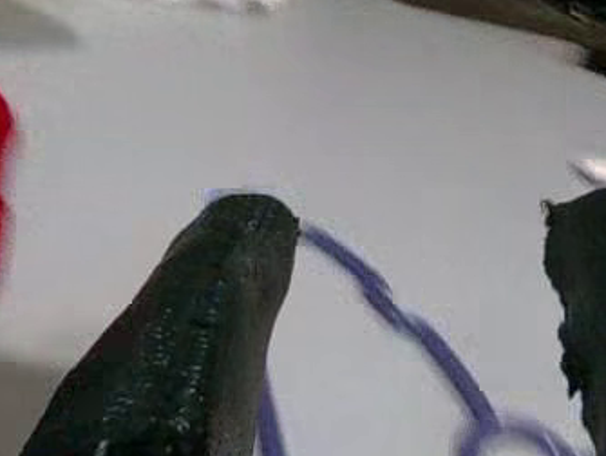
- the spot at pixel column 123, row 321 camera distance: 73 millimetres
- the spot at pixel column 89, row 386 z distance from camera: 66 millimetres
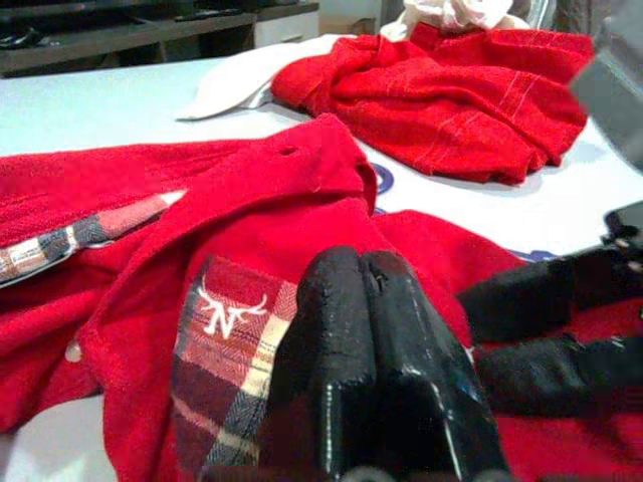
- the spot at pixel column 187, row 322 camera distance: 120 millimetres
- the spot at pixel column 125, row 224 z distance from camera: 149 millimetres
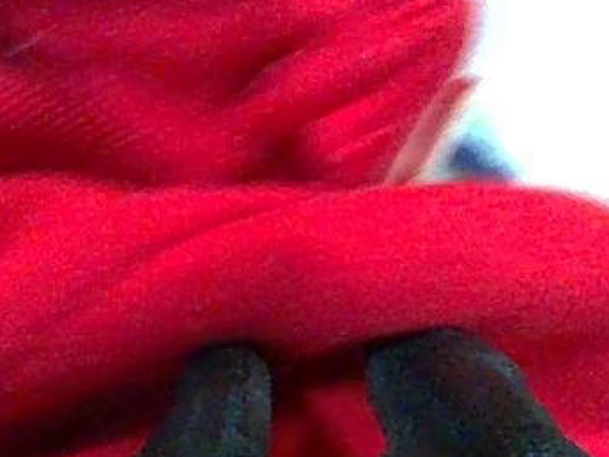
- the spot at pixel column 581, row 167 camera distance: 206 millimetres
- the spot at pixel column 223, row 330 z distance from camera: 86 millimetres
